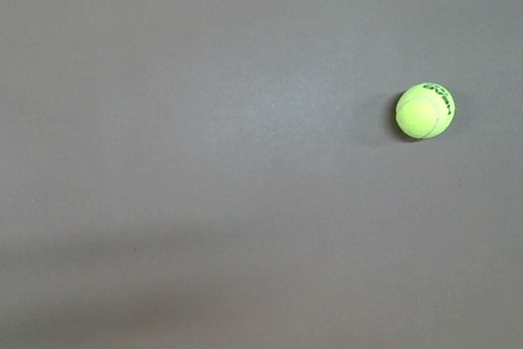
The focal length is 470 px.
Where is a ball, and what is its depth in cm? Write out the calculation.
Pixel: (426, 108)
Edges: (425, 83), (425, 138)
Apparent span = 138 - 83 = 55 px
True span ≈ 6.5 cm
Depth = focal length · true span / apparent span = 470 · 6.5 / 55 = 55.5 cm
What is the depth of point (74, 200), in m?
0.631
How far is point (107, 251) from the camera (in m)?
0.642
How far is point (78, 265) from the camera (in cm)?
64.7
